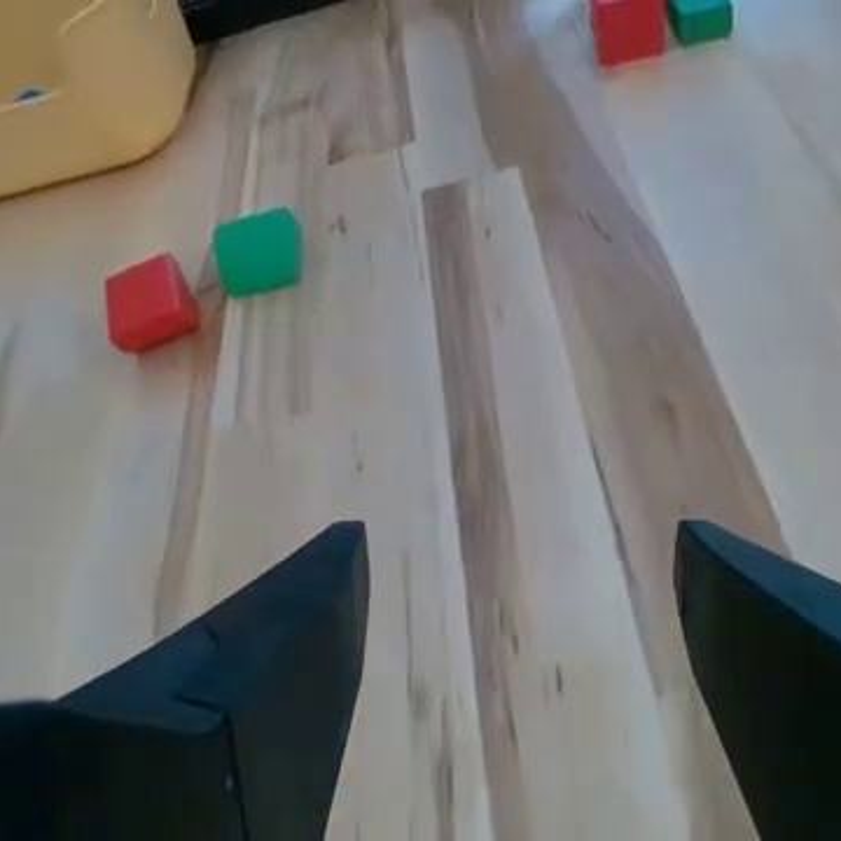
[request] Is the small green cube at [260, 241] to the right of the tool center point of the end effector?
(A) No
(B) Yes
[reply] A
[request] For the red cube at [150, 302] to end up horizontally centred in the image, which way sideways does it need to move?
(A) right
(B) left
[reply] A
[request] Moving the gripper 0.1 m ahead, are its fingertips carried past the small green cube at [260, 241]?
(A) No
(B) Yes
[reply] A
